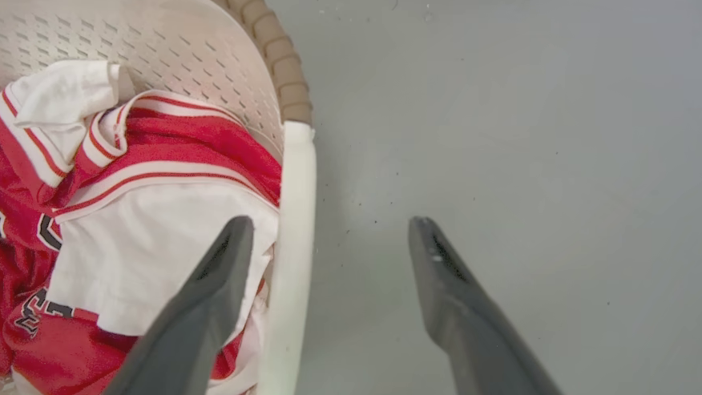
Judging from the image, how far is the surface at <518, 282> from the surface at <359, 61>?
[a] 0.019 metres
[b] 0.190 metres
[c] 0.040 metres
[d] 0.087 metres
[b]
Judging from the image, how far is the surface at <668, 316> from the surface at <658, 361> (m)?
0.030 metres.
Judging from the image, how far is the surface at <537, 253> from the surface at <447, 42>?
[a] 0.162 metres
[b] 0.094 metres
[a]
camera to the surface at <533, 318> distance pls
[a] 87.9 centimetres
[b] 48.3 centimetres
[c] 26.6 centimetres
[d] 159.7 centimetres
[c]
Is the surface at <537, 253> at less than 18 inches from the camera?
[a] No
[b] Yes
[b]
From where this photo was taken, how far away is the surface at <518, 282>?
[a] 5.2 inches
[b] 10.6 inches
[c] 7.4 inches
[b]
